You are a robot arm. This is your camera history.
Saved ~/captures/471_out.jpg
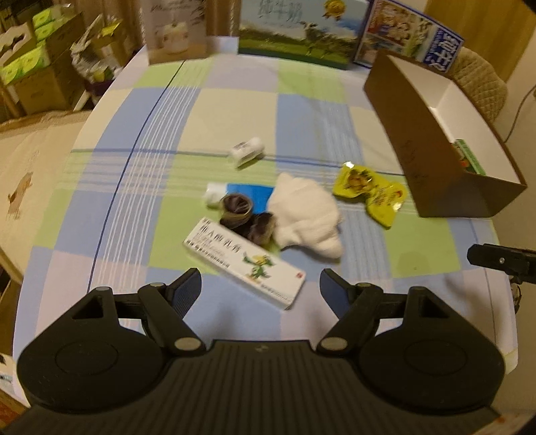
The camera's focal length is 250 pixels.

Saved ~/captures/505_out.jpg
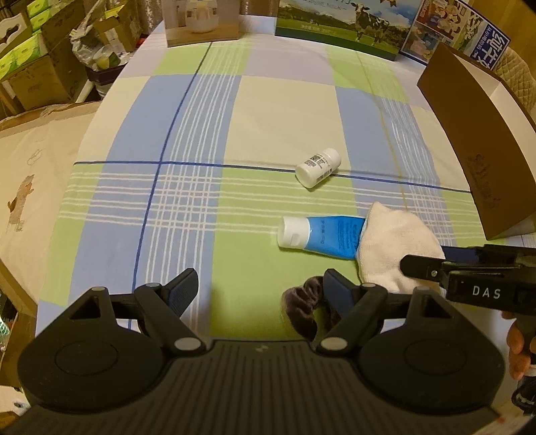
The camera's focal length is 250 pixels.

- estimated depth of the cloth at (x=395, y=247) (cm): 19.6
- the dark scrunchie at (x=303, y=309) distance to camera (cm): 17.6
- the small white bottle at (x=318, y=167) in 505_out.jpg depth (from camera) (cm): 24.6
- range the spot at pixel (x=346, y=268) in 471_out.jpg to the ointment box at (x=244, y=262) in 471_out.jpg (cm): 12.5
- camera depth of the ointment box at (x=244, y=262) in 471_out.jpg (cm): 24.3
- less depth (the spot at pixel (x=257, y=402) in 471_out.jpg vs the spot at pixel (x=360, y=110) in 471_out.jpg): spot at pixel (x=257, y=402) in 471_out.jpg
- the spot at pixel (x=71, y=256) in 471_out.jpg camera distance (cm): 24.4
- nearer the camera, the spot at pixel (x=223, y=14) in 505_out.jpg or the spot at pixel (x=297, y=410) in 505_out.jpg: spot at pixel (x=297, y=410) in 505_out.jpg
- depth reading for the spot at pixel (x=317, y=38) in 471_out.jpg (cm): 46.1
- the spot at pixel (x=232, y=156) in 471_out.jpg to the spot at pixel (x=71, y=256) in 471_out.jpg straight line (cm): 25.4
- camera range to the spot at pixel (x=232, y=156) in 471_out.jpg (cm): 32.7
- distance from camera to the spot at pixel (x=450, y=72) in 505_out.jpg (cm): 28.7
